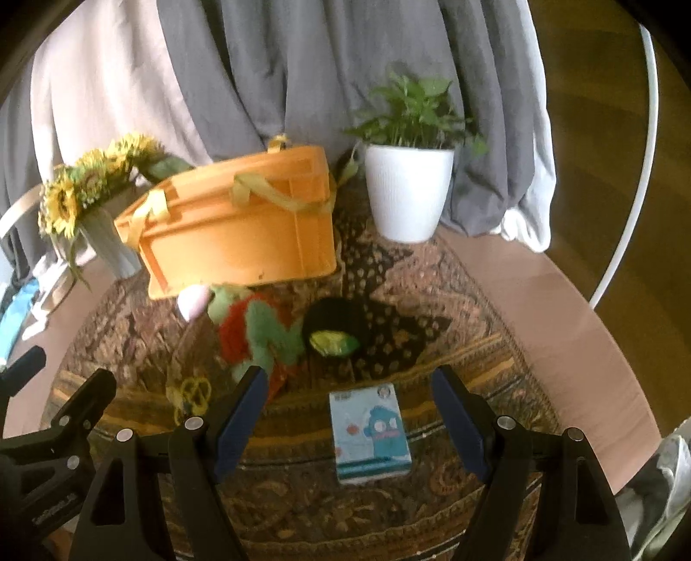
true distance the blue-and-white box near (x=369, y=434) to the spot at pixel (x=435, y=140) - 36.9 cm.
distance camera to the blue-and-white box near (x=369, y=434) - 17.2 cm.
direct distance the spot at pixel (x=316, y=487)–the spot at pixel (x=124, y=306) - 40.6 cm.
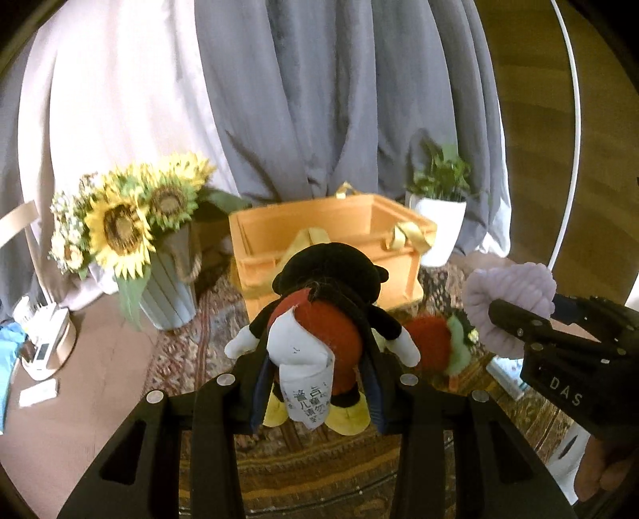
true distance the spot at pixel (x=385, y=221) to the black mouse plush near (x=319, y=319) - 39.2 cm.
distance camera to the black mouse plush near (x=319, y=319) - 9.1 cm.
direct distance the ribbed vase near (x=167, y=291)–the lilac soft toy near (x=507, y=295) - 40.1 cm.
